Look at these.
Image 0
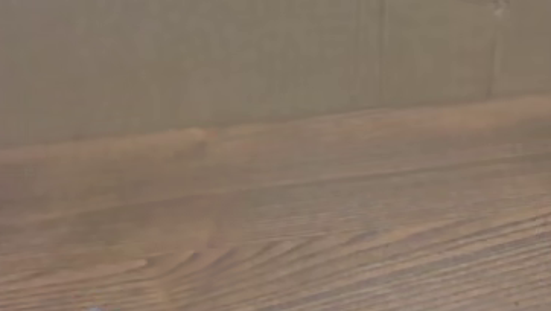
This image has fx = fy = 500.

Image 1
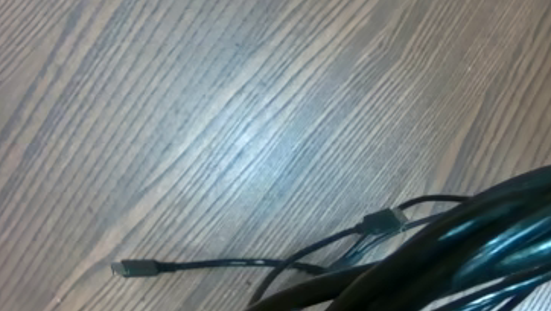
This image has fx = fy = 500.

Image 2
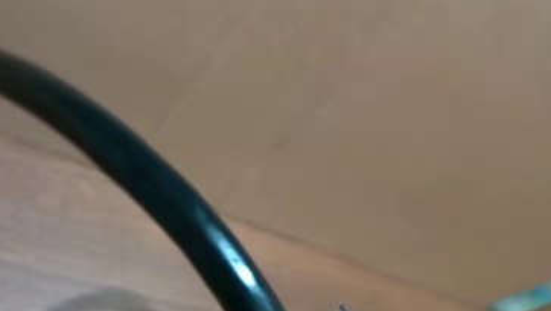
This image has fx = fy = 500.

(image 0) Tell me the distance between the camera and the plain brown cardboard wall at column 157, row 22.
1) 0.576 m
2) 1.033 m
1) 0.576 m
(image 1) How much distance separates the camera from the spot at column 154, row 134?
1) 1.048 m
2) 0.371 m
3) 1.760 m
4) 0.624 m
2) 0.371 m
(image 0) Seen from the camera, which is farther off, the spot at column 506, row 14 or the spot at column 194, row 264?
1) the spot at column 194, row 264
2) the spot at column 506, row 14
2) the spot at column 506, row 14
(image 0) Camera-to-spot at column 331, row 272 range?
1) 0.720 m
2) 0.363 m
2) 0.363 m
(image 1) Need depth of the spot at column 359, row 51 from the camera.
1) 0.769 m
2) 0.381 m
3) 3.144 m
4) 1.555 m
2) 0.381 m
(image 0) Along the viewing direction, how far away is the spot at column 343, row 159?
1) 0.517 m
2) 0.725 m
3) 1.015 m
1) 0.517 m
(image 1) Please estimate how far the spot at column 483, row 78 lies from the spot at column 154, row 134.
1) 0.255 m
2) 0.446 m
1) 0.255 m
